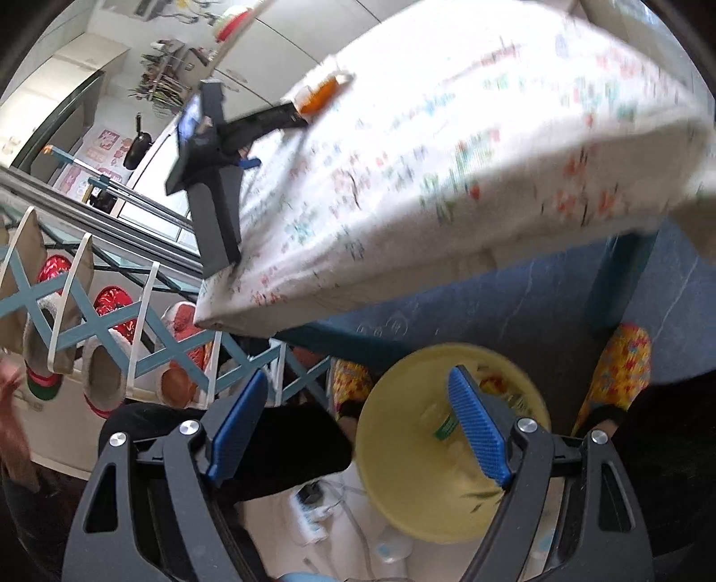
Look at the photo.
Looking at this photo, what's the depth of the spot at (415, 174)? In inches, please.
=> 4.9 inches
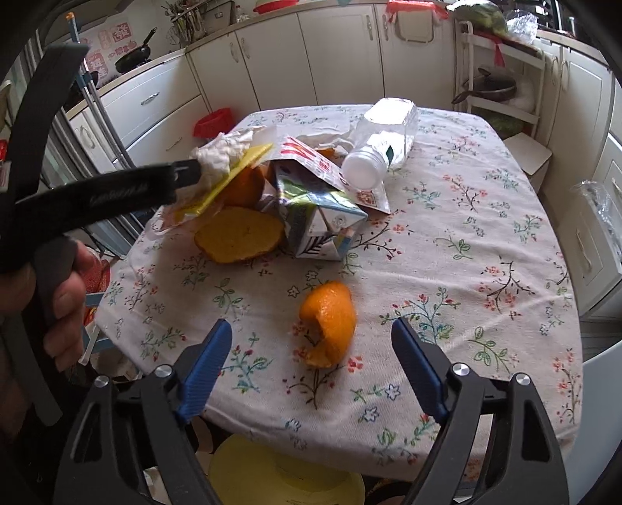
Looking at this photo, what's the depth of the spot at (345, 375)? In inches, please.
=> 5.2 inches
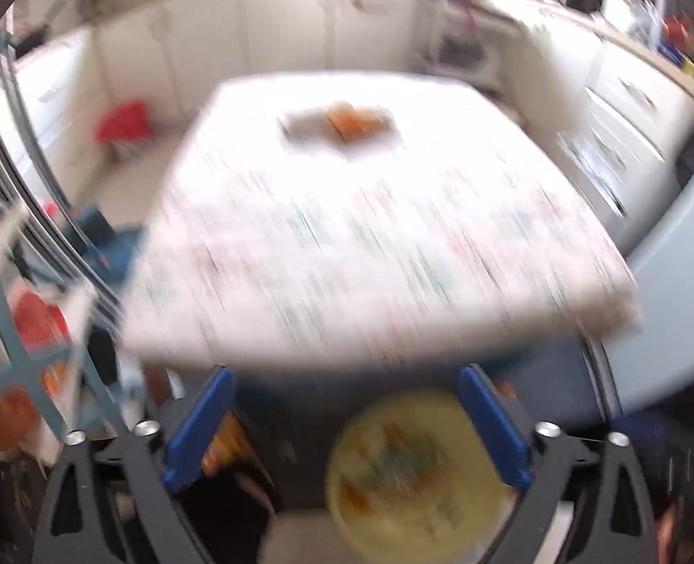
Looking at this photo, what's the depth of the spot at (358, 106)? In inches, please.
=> 14.5 inches
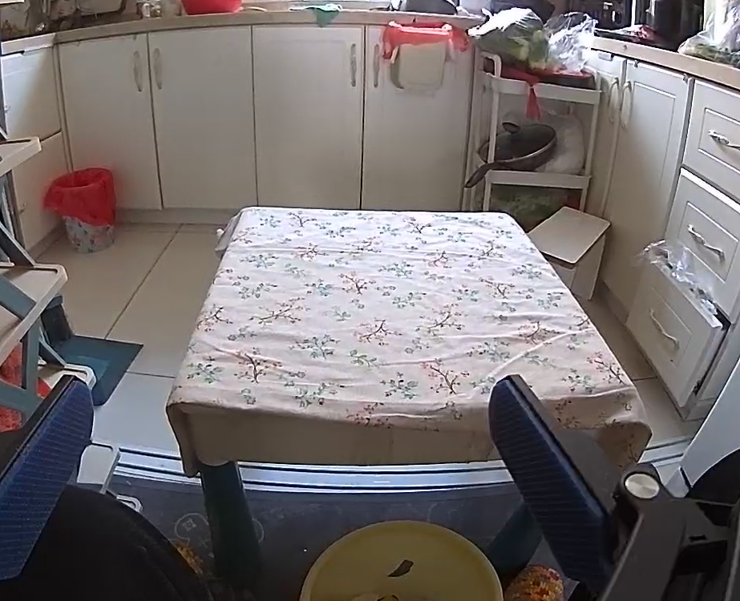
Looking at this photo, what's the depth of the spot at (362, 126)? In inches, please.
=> 62.5 inches
